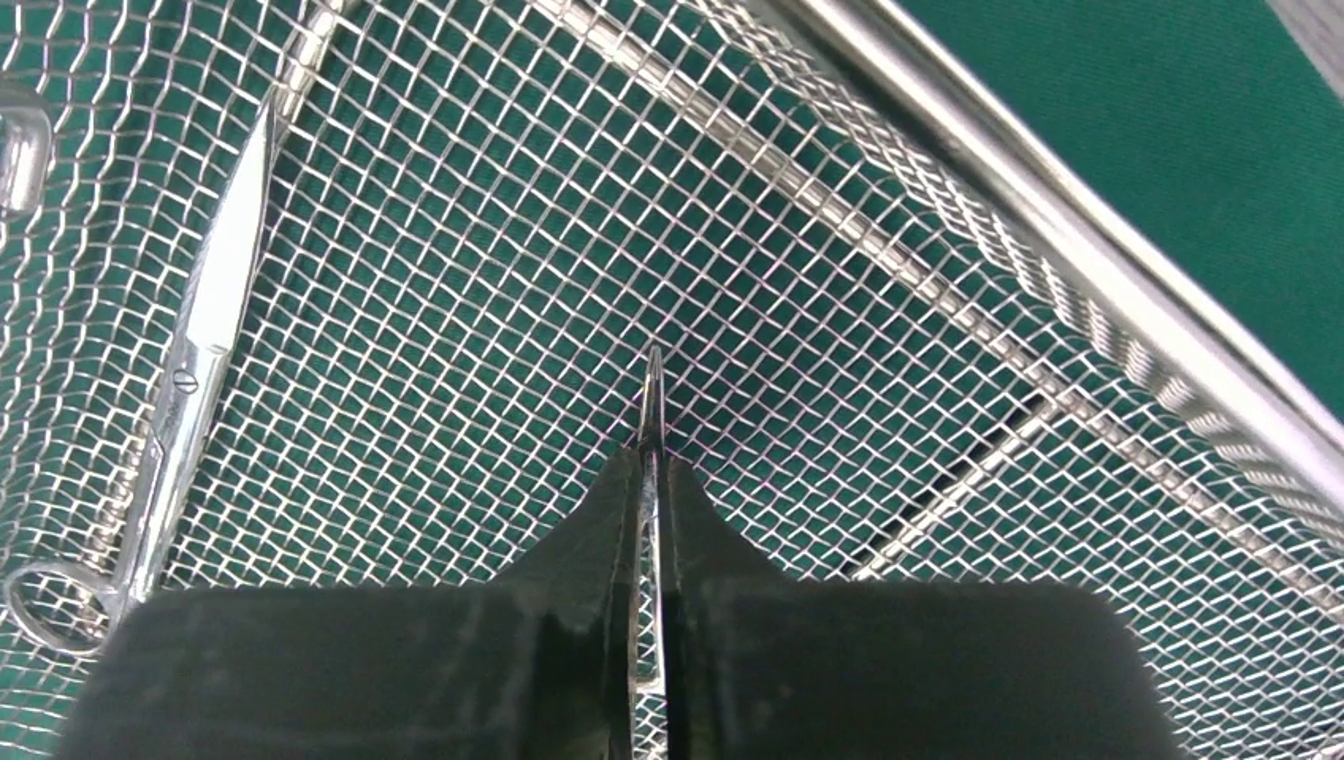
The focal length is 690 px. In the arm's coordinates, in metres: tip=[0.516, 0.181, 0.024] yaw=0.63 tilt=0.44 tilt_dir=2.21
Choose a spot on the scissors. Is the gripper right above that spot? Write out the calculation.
Scissors: at (208, 325)
Going straight down, the gripper lands at: (650, 463)
Offset right in the picture ≈ -0.086 m
Offset up in the picture ≈ 0.034 m
Picture right, in the arm's axes = (cos(yaw), sin(yaw)) = (cos(0.63), sin(0.63)) = (0.808, 0.589)
Picture up, in the arm's axes = (-sin(yaw), cos(yaw)) = (-0.589, 0.808)
Move = offset right * picture right + offset up * picture up = -0.086 * (0.808, 0.589) + 0.034 * (-0.589, 0.808) = (-0.090, -0.023) m
Target = tip + move = (0.516, 0.181) + (-0.090, -0.023) = (0.426, 0.158) m
Distance to move = sqrt((-0.090)^2 + (-0.023)^2) = 0.093 m
Lined up (within 0.02 m)? 0.093 >= 0.02, so no
